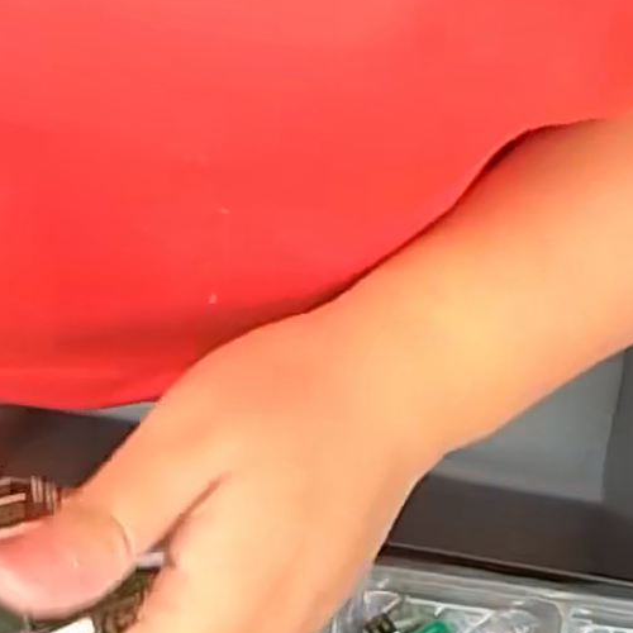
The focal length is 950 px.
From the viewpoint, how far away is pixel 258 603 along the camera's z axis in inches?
8.08

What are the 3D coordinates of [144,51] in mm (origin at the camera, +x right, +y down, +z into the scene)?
(-28, -44, 180)

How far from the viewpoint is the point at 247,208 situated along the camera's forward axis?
8.39 inches

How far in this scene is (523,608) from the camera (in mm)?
402

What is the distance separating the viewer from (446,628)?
1.300 feet

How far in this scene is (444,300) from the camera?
0.796ft

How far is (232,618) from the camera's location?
0.20m

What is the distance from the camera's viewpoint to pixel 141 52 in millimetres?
180

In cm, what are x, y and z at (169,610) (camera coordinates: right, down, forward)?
(-3.1, 6.4, 20.4)

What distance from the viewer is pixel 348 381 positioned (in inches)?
9.05

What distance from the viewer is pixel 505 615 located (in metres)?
0.40
